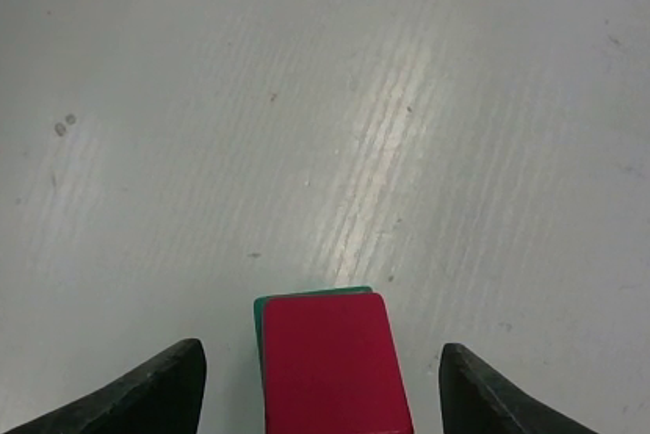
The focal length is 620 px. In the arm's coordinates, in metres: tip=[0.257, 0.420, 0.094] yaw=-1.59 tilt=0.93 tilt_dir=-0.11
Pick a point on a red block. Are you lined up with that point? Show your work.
Red block: at (337, 408)
Where the gripper would land if it went straight down: (318, 356)
Offset right in the image ≈ 0.002 m
Offset up in the image ≈ -0.009 m
Image right, in the arm's axes = (cos(yaw), sin(yaw)) = (cos(-1.59), sin(-1.59)) = (-0.019, -1.000)
Image up, in the arm's axes = (-sin(yaw), cos(yaw)) = (1.000, -0.019)
Move = offset right · image right + offset up · image up = 0.002 · (-0.019, -1.000) + (-0.009) · (1.000, -0.019) = (-0.009, -0.002) m
New position = tip + move = (0.257, 0.420) + (-0.009, -0.002) = (0.248, 0.418) m
Distance to move = √((-0.009)² + (-0.002)²) = 0.009 m
Lined up (within 0.02 m)? 0.009 < 0.02, so yes
